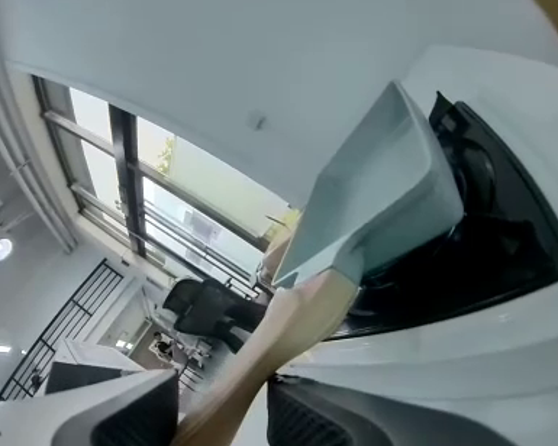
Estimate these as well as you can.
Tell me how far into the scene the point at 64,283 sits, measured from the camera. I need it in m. 3.72 m.
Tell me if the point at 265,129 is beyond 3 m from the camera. No
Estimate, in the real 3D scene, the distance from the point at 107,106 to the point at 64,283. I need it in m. About 4.90 m apart.
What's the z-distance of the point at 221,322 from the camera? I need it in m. Somewhere near 1.44 m.
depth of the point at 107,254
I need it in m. 4.18 m.
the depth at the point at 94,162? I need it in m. 2.59 m or so.
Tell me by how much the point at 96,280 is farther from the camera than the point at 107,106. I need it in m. It's 2.39 m farther away.
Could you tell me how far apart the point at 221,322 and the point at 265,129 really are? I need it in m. Estimated: 1.33 m.
